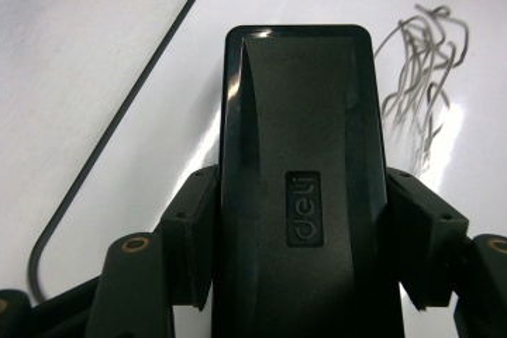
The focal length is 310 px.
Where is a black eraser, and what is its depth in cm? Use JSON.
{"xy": [300, 175], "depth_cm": 8.0}
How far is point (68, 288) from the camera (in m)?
0.110
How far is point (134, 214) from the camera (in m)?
0.118
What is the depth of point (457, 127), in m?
0.126
